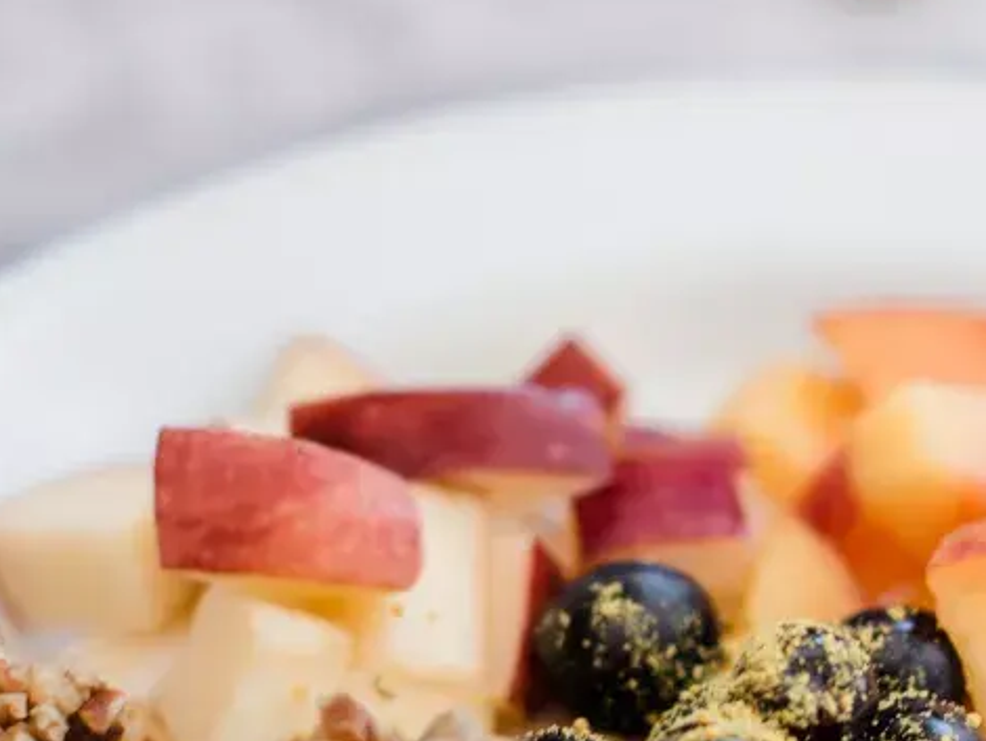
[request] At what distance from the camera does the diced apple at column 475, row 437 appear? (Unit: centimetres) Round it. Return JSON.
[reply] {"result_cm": 36}
